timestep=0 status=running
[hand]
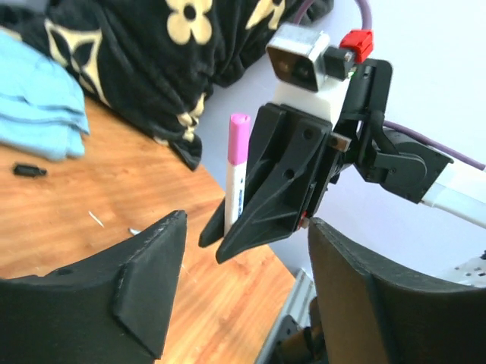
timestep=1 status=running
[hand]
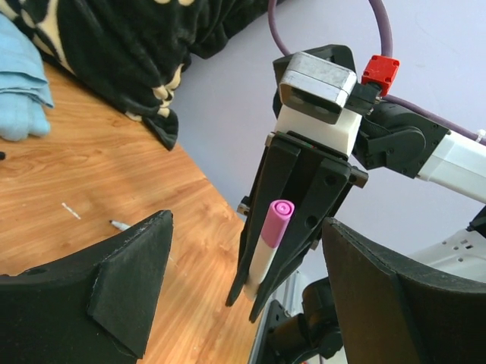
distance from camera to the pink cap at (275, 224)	15.4 centimeters
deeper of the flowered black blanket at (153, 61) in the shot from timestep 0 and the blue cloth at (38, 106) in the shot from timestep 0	The flowered black blanket
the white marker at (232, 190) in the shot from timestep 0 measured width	1.2 centimeters
